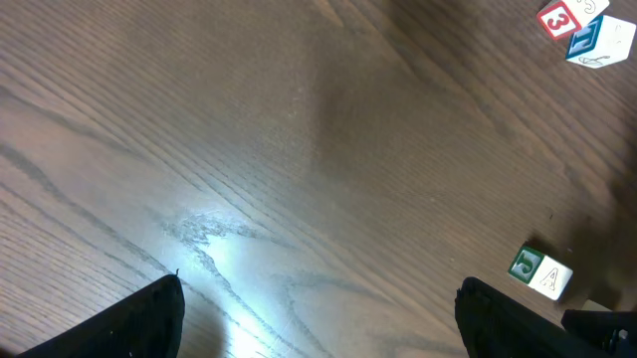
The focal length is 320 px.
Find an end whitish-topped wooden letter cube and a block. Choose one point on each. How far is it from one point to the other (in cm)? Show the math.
End whitish-topped wooden letter cube: pixel (567, 15), depth ≈ 26.1 cm
Block: pixel (542, 273), depth ≈ 26.9 cm
Gap across the image ≈ 21.4 cm
Depth gap = 26.9 − 26.1 = 0.8 cm
Total distance = √(gap across the image² + depth gap²) = √(21.4² + 0.8²) = 21.4 cm
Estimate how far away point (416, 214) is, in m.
0.29
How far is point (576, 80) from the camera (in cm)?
29.0
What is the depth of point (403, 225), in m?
0.29
